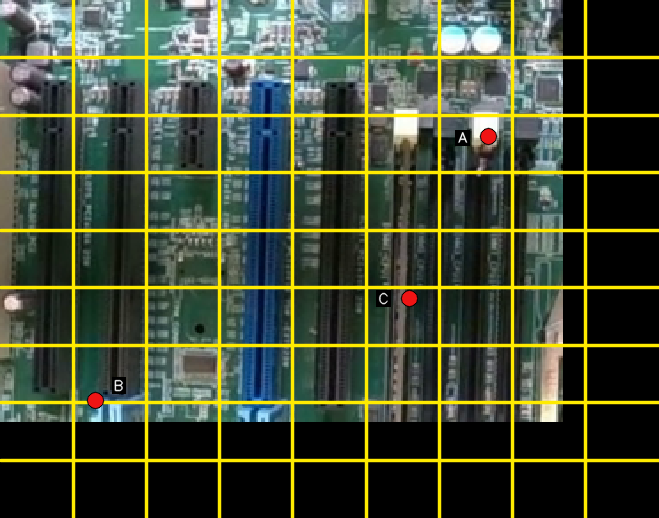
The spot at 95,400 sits 19.2 cm from the camera.
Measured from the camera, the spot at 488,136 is 17.6 cm away.
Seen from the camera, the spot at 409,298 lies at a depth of 19.1 cm.
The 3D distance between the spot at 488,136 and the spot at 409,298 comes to 4.9 cm.
